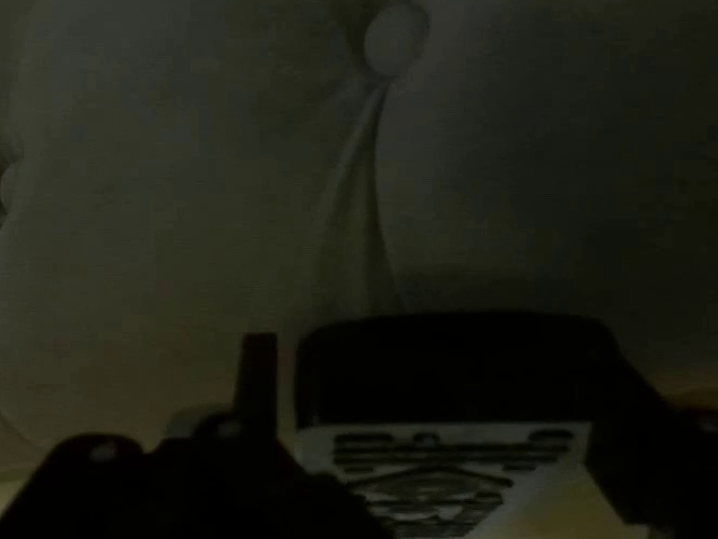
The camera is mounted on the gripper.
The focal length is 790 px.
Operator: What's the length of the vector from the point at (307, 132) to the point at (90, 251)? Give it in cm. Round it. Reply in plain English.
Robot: Measured point to point, the point at (307, 132) and the point at (90, 251) are 8 cm apart.
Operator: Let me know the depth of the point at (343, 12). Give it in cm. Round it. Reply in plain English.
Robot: Relative to the camera, the point at (343, 12) sits at a depth of 21 cm.
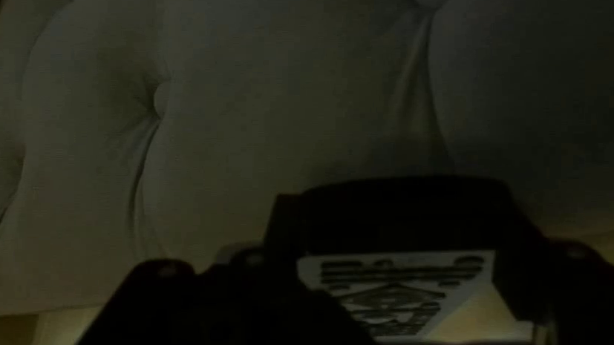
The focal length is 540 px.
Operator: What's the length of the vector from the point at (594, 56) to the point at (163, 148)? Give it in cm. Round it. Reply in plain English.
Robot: Measured point to point, the point at (594, 56) and the point at (163, 148) are 19 cm apart.
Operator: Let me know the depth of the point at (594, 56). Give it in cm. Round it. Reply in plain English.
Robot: Relative to the camera, the point at (594, 56) sits at a depth of 16 cm.
